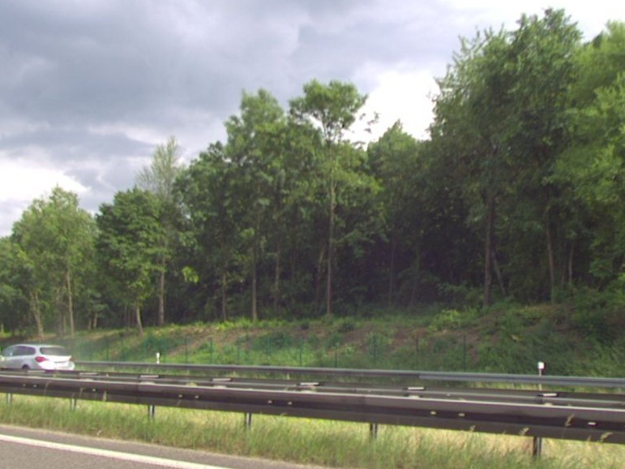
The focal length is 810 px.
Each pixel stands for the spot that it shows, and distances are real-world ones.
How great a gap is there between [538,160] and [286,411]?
36080 millimetres

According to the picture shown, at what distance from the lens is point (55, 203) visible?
76.7 metres

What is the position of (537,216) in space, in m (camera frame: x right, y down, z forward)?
(12.75, -0.96, 47.04)

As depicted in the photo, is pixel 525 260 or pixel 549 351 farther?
pixel 525 260

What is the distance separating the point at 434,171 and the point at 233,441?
160 feet

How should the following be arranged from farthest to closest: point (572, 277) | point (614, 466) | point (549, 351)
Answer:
point (572, 277)
point (549, 351)
point (614, 466)

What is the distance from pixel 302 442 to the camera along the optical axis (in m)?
8.99

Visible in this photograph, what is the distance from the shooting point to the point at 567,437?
292 inches

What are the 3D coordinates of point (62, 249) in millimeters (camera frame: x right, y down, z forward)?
(-23176, 1369, 74111)

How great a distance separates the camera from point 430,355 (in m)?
38.1

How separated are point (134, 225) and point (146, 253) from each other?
2212mm

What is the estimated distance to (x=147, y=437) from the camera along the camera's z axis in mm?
10585

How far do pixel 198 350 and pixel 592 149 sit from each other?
93.5ft

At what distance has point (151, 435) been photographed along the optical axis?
1051 centimetres

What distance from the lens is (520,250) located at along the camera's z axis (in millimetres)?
47544

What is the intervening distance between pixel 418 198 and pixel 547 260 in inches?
783

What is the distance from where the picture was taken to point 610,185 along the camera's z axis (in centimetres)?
3036

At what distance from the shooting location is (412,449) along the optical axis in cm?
827

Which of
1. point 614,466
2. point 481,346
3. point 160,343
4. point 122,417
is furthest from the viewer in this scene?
point 160,343

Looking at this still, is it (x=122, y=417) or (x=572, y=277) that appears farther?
(x=572, y=277)

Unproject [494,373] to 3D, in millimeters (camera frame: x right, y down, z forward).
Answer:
(7704, 5754, 34236)

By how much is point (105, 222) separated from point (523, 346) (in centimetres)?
3641

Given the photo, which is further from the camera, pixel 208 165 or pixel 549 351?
pixel 208 165
